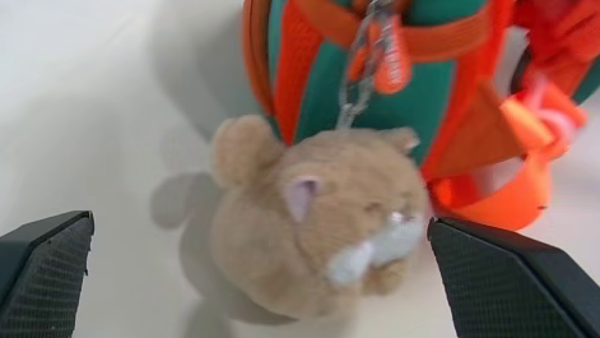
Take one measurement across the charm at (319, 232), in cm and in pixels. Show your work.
True span ≈ 5.6 cm
Opposite edges: (317, 316), (322, 131)
Span in pixels = √((322 − 317)² + (316 − 131)²) = 185 px
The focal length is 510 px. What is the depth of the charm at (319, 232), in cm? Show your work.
Distance = focal length × true span ÷ span in pixels = 510 × 5.6 ÷ 185 = 15.4 cm
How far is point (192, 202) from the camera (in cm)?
20.9
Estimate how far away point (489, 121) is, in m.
0.179
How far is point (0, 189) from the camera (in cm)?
21.4
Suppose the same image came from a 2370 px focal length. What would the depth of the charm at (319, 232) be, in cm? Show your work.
Distance = focal length × true span ÷ span in pixels = 2370 × 5.6 ÷ 185 = 71.7 cm
